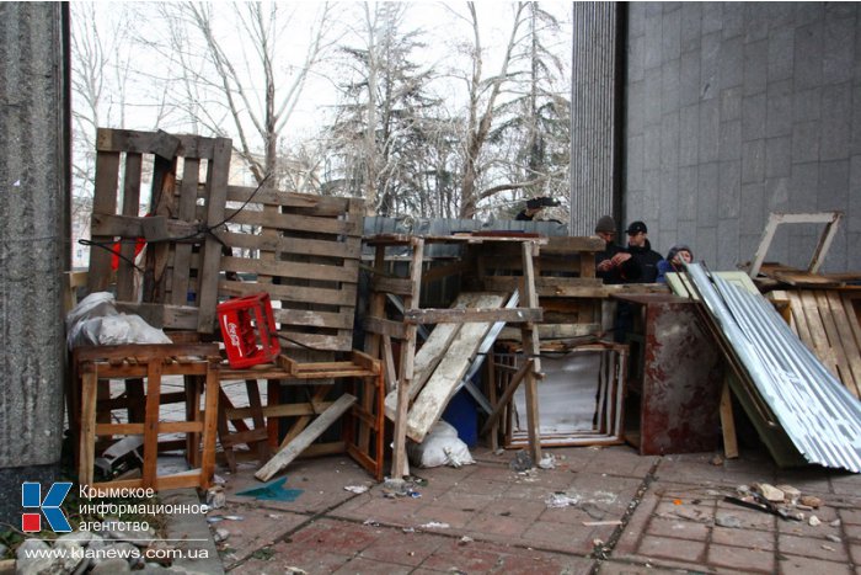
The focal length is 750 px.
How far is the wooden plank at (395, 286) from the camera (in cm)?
606.1
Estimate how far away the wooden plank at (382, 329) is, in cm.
612.1
